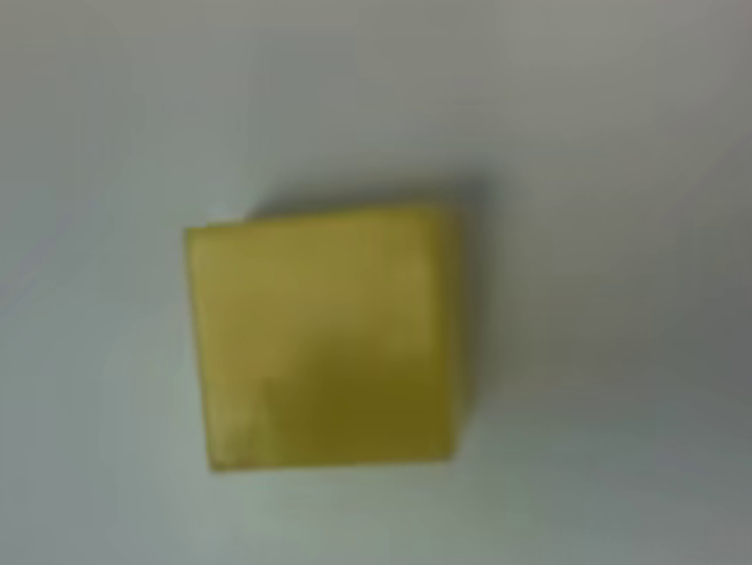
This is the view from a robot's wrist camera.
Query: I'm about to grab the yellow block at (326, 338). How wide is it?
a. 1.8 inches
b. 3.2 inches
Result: a
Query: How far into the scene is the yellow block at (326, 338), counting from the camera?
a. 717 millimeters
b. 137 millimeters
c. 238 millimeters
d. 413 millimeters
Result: c
